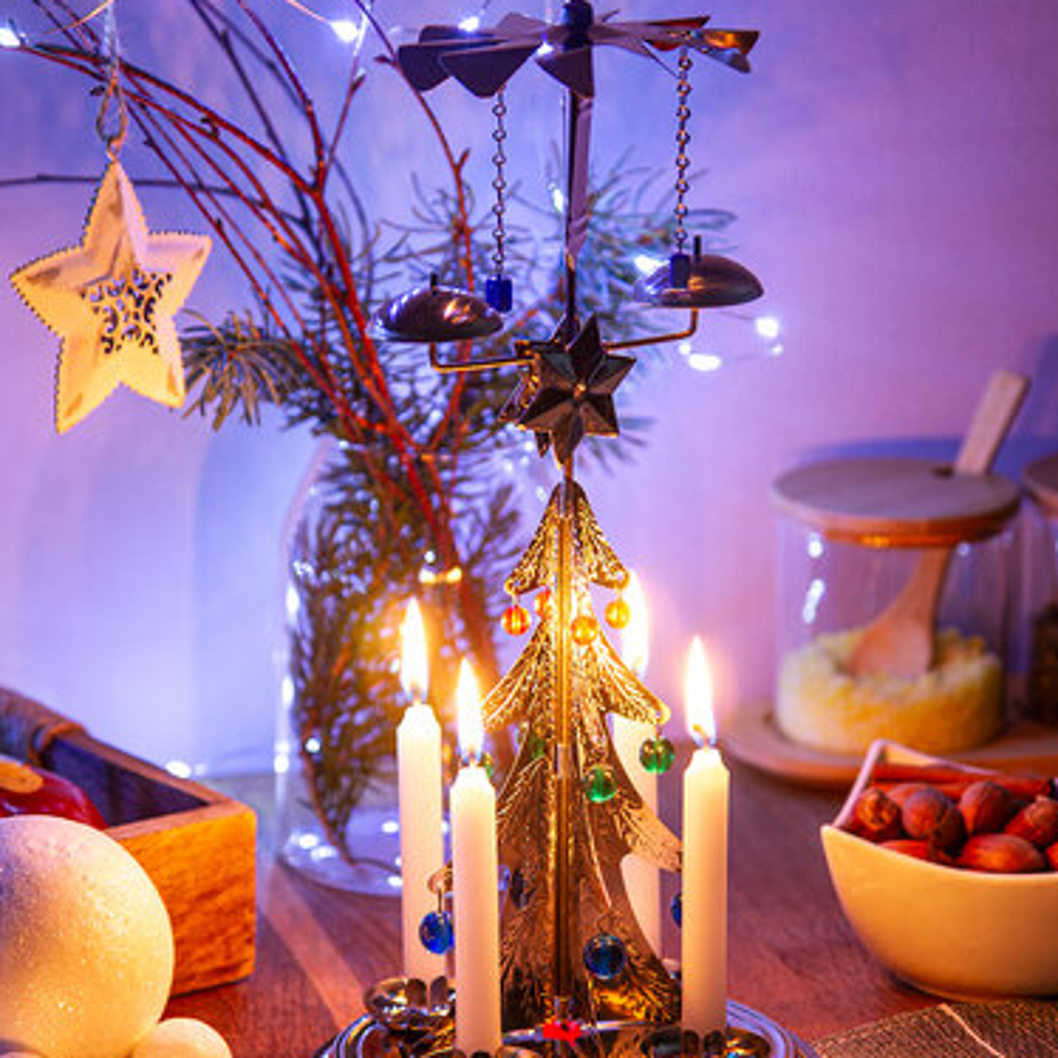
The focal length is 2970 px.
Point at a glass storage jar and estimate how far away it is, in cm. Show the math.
Position in the image: (878, 570)
Endpoints: (884, 736), (900, 459)
Size in pixels = sqrt((900 - 884)^2 + (736 - 459)^2) = 277 px
Real size ≈ 10.1 cm
Distance = focal length * real size / size in pixels = 2970 * 10.1 / 277 = 108.3 cm
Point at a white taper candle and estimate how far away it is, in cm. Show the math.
Position in the image: (473, 886)
Endpoints: (465, 660), (479, 1050)
Size in pixels = sqrt((479 - 465)^2 + (1050 - 660)^2) = 390 px
Real size ≈ 9.9 cm
Distance = focal length * real size / size in pixels = 2970 * 9.9 / 390 = 75.4 cm
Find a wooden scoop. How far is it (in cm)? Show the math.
Position in the image: (929, 572)
Endpoints: (884, 671), (1014, 374)
Size in pixels = sqrt((1014 - 884)^2 + (671 - 374)^2) = 324 px
Real size ≈ 11.8 cm
Distance = focal length * real size / size in pixels = 2970 * 11.8 / 324 = 108.2 cm
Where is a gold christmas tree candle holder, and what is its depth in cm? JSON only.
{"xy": [570, 765], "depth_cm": 78.4}
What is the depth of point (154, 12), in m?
0.997
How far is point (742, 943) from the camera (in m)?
0.910
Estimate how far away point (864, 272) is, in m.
1.125
